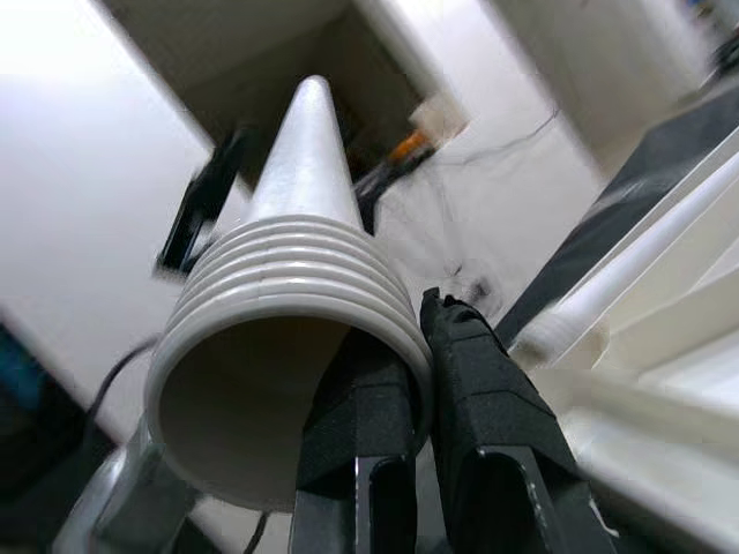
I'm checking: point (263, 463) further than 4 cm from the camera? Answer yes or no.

yes

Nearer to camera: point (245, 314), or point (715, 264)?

point (245, 314)

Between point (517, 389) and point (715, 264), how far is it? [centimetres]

28.6 cm

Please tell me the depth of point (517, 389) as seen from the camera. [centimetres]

6.9 cm

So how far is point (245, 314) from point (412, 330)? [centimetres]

2.7 cm

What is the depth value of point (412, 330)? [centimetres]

7.6 cm

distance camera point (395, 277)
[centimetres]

8.9 cm

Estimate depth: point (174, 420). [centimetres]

7.8 cm

